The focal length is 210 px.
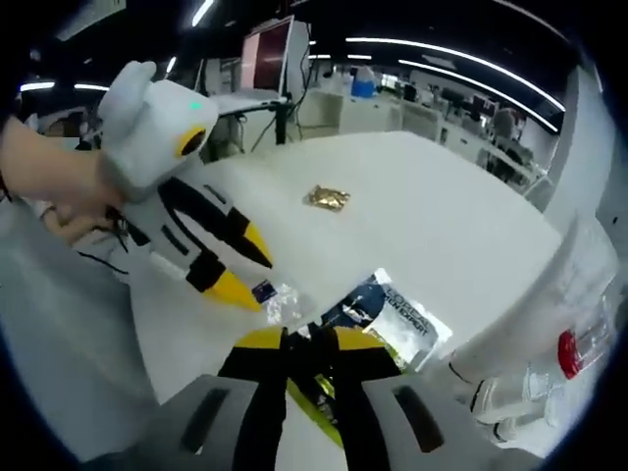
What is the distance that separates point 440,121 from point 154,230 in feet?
6.558

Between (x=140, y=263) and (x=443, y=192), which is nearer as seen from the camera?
(x=140, y=263)

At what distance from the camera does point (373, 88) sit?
2.341 metres

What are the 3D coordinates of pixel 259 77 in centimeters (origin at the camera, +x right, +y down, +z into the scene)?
(-15.3, -48.0, 47.6)

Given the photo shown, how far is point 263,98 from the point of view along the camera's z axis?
451mm

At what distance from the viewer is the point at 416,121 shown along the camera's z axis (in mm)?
1512

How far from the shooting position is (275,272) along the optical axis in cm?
23.0

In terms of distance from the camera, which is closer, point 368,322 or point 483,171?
point 368,322

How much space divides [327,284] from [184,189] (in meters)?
0.169

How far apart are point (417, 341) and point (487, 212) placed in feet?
1.389

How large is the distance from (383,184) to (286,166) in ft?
0.698

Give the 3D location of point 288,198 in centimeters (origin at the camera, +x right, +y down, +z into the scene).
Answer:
(-3.6, -6.3, 34.1)

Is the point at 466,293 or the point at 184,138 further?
the point at 466,293

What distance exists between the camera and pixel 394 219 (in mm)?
315

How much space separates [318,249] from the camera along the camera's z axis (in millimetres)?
259

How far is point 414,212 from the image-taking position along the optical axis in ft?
1.104

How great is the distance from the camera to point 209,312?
0.607 ft

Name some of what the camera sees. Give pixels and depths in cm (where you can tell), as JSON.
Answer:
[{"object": "green-edged packet", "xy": [320, 391], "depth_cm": 13.7}, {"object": "blue-and-white packet", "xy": [390, 316], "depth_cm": 18.9}, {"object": "clear sachet", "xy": [276, 300]}]
